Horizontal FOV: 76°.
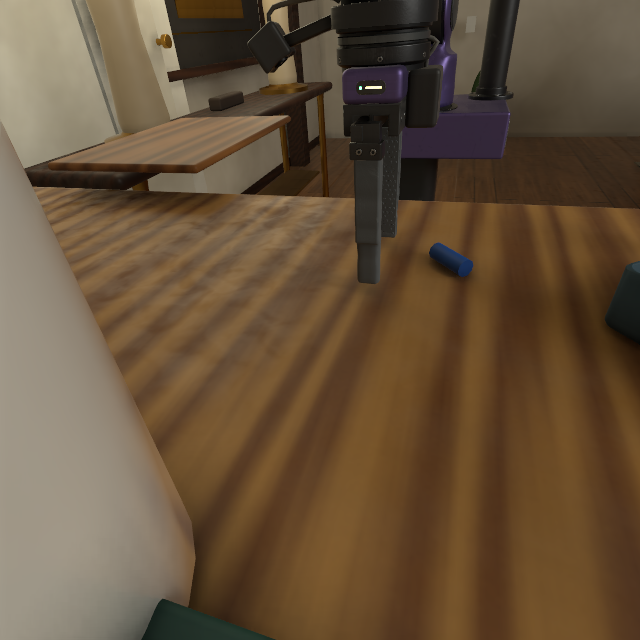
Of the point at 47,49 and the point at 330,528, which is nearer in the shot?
the point at 330,528

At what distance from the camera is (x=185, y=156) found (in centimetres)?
55.6

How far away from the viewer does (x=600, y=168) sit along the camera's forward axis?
3236mm

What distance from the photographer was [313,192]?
3229mm

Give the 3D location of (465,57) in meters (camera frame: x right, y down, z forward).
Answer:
(1.435, -2.589, 3.996)

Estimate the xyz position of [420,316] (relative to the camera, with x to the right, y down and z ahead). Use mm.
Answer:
(75, -3, 304)

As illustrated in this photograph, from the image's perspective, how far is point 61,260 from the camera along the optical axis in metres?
0.095

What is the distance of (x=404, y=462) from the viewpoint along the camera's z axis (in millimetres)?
204

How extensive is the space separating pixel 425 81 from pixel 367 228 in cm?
10.2

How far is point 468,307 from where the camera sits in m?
0.310

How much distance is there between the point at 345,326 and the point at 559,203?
2.979 meters

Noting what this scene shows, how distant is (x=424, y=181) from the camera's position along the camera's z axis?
0.881 m

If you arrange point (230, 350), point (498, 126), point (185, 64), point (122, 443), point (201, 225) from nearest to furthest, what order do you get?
point (122, 443) < point (230, 350) < point (201, 225) < point (498, 126) < point (185, 64)

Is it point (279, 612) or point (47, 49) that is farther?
point (47, 49)

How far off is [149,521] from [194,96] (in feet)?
9.102

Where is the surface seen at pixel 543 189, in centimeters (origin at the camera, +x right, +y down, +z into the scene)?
(162.0, -94.6, 293.7)

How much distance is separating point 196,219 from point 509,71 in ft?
15.127

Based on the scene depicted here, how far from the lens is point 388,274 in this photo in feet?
1.178

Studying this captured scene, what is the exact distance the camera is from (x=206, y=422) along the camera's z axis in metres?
0.234

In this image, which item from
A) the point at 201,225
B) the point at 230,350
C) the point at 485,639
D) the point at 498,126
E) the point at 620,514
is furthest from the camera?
the point at 498,126

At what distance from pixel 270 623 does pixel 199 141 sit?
644mm

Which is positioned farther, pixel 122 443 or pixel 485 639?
pixel 485 639

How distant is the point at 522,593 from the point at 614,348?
0.178 m
